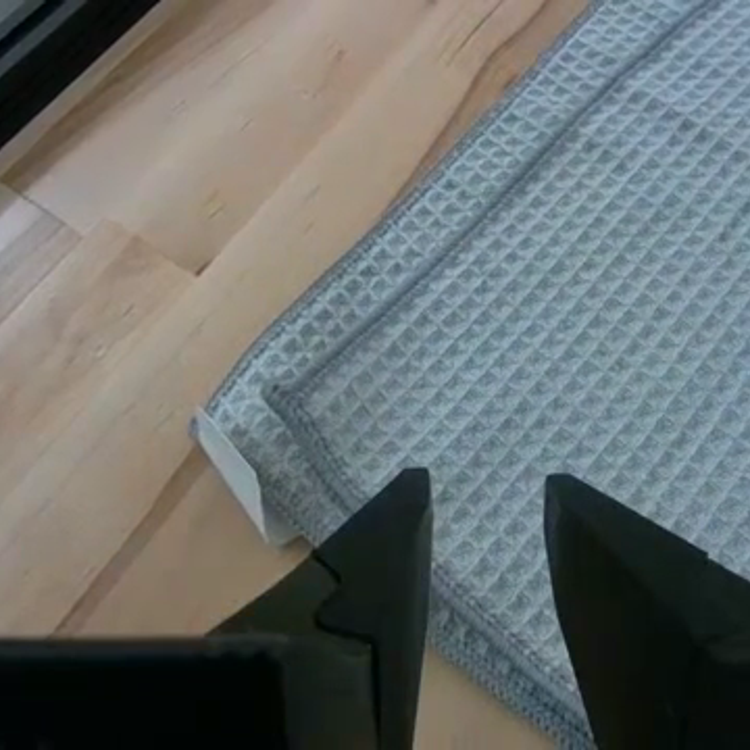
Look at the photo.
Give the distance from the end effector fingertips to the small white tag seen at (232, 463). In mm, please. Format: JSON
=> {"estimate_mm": 107}
